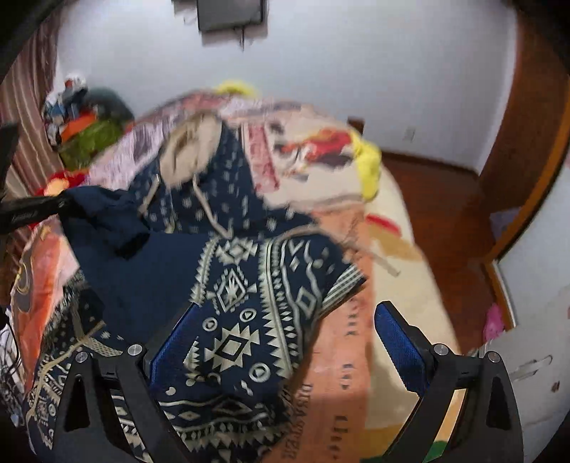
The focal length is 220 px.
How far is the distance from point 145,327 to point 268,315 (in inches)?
5.48

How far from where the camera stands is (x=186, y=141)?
1.253 ft

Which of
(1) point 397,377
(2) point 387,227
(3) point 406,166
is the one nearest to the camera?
(1) point 397,377

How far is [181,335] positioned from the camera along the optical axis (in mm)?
85

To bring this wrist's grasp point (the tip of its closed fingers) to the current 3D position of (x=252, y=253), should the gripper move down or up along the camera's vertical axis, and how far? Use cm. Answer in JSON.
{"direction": "up", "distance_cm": 2.4}

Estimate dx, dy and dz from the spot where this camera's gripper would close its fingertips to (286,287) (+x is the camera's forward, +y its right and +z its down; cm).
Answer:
(3.8, -0.2, 0.1)

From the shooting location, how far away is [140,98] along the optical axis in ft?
3.603

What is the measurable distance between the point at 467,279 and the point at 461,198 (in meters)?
0.747

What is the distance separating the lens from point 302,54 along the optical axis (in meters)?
0.974

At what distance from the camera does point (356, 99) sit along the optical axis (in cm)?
118.5

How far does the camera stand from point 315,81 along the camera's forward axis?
1.117 metres

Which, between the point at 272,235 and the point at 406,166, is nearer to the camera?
the point at 272,235

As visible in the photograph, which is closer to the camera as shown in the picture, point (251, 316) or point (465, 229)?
point (251, 316)

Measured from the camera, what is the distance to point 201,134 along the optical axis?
0.363 meters

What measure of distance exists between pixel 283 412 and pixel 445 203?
1.534 meters

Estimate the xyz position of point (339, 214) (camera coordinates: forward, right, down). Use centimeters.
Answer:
(26.0, 6.4, -3.1)

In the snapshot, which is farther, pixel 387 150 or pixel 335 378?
pixel 387 150

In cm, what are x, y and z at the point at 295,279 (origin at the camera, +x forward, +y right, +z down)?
(17.2, 0.7, 3.1)

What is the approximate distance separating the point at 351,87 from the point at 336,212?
1.333m

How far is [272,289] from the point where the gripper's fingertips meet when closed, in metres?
0.041

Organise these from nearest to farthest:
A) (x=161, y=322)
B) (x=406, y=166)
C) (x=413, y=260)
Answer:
(x=161, y=322)
(x=413, y=260)
(x=406, y=166)

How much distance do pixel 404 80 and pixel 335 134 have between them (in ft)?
3.996

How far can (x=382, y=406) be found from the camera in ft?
0.400

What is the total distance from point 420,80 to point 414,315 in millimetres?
1608

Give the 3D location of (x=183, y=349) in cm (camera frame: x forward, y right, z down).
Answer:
(8.4, -4.8, 5.1)

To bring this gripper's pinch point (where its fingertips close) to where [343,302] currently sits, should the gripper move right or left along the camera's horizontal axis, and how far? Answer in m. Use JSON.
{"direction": "right", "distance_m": 0.049}

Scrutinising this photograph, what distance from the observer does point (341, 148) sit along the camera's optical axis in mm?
398
